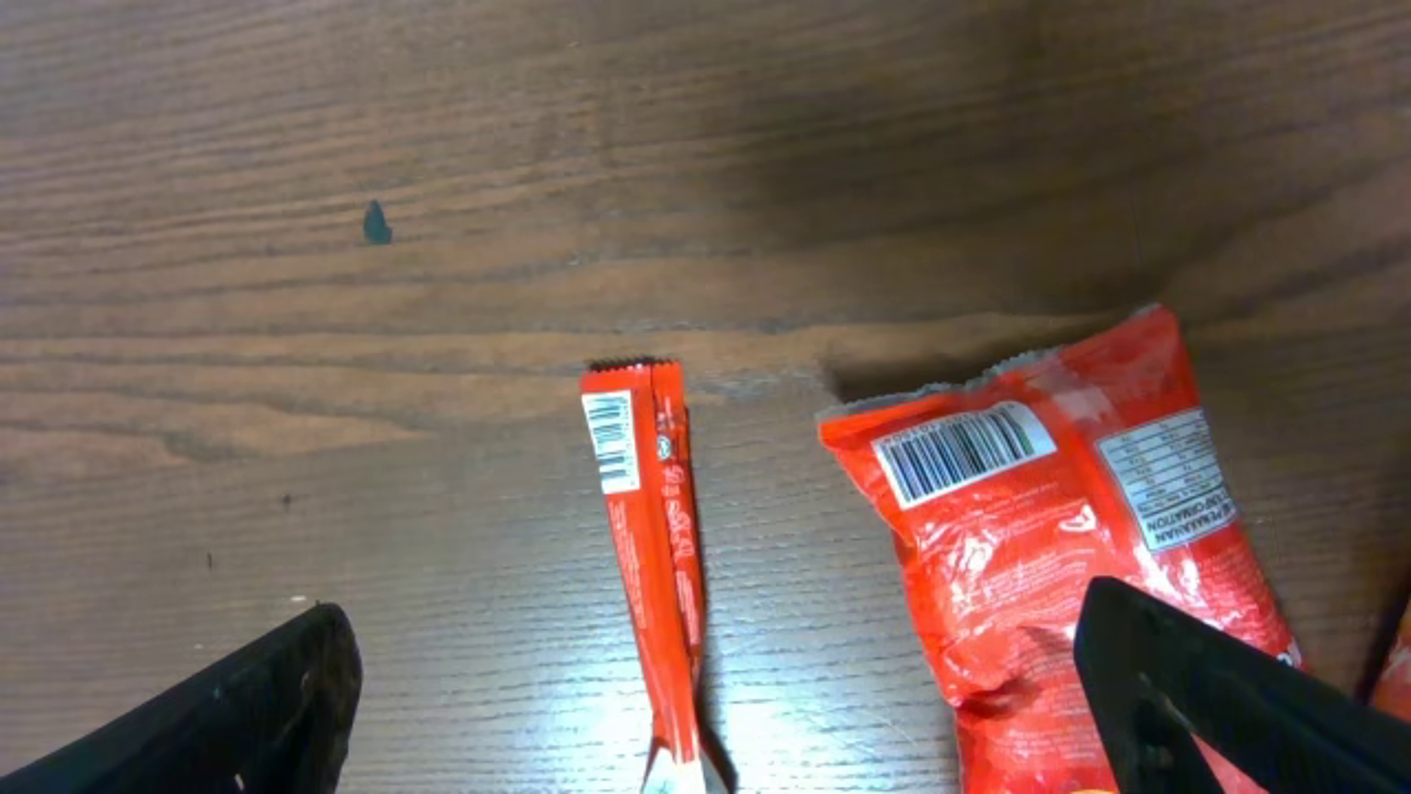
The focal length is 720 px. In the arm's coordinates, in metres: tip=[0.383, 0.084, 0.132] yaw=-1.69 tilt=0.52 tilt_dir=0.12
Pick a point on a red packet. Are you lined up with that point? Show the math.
Red packet: pixel (1037, 473)
Where the gripper would land: (758, 533)
Error right in the image ≈ 0.076 m
Error up in the image ≈ 0.022 m
Image right, in the arm's axes = (cos(yaw), sin(yaw)) = (cos(-1.69), sin(-1.69)) = (-0.119, -0.993)
Image up, in the arm's axes = (-sin(yaw), cos(yaw)) = (0.993, -0.119)
Move = error right × image right + error up × image up = 0.076 × (-0.119, -0.993) + 0.022 × (0.993, -0.119) = (0.013, -0.078) m
Target = tip + move = (0.383, 0.084) + (0.013, -0.078) = (0.396, 0.006) m
Length of the move = √(0.013² + (-0.078)²) = 0.079 m
Lined up (within 0.02 m)? 0.079 ≥ 0.02, so no
